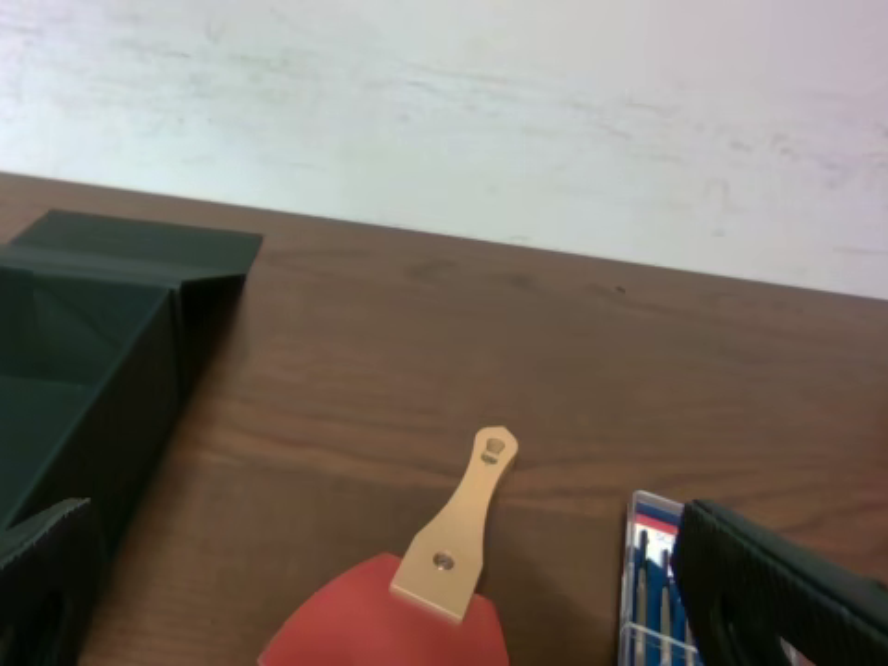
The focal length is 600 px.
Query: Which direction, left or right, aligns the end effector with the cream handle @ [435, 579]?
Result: right
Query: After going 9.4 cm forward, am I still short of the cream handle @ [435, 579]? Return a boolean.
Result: true
